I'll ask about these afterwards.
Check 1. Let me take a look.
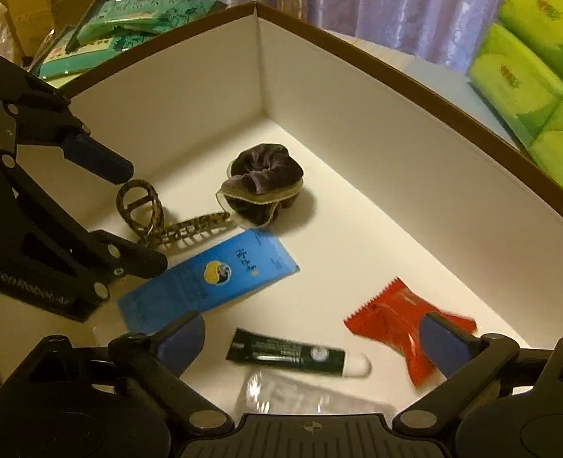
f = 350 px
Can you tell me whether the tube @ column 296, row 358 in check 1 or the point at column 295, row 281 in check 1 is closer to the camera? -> the tube @ column 296, row 358 in check 1
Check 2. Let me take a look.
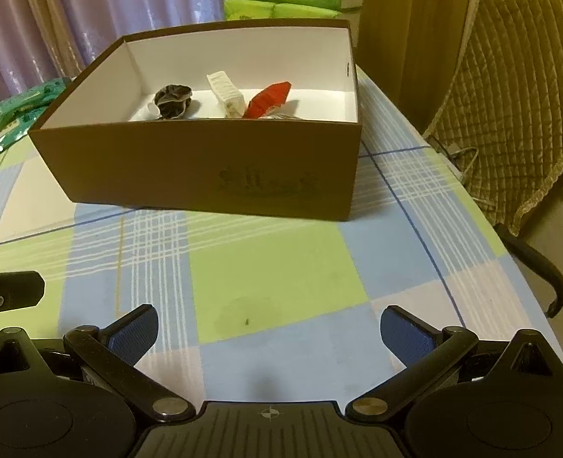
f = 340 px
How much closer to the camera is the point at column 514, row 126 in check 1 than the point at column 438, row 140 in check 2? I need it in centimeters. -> 59.0 centimetres
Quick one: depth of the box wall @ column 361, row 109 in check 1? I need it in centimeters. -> approximately 21.2 centimetres
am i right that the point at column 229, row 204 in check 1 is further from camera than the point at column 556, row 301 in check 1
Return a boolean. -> true
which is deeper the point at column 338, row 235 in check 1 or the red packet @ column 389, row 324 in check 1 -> the point at column 338, row 235 in check 1
